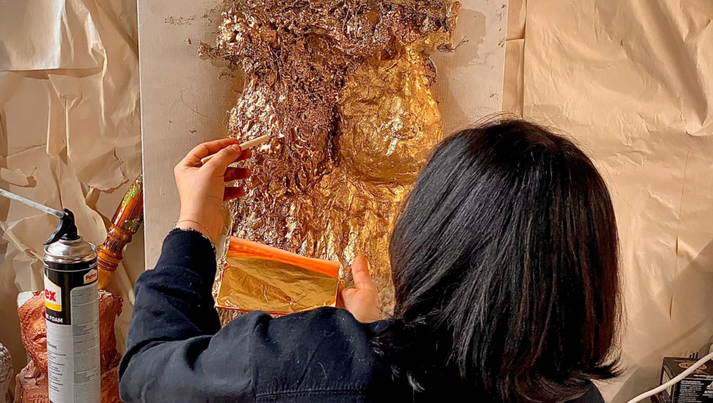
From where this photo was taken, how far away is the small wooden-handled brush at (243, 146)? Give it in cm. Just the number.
98.6

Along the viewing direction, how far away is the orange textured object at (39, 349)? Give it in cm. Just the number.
111.5

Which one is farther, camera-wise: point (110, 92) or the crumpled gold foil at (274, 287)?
point (110, 92)

